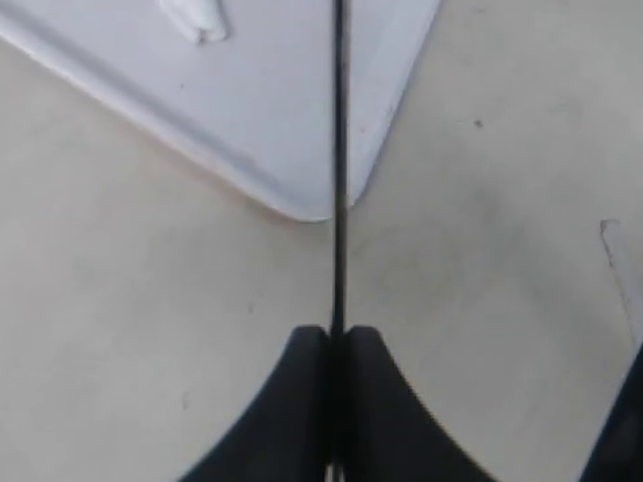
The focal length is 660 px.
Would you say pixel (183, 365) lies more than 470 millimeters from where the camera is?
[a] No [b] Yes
[a]
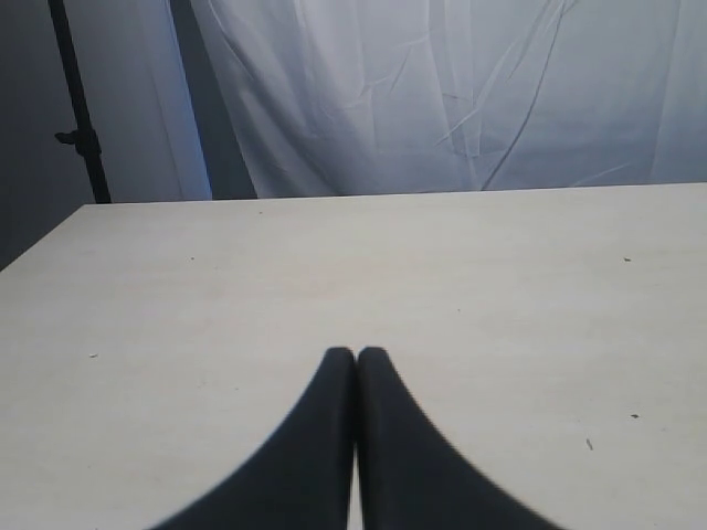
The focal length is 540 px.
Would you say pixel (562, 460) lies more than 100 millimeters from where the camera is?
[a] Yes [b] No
[a]
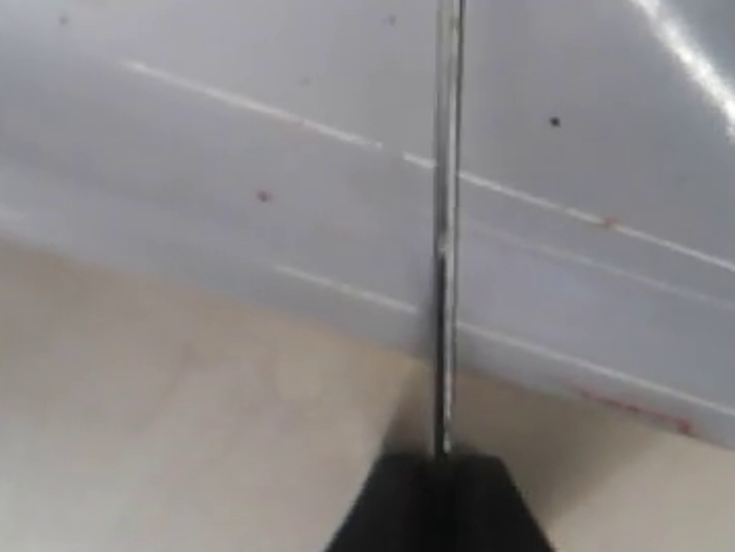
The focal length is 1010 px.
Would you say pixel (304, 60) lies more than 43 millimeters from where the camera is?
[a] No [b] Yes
[b]
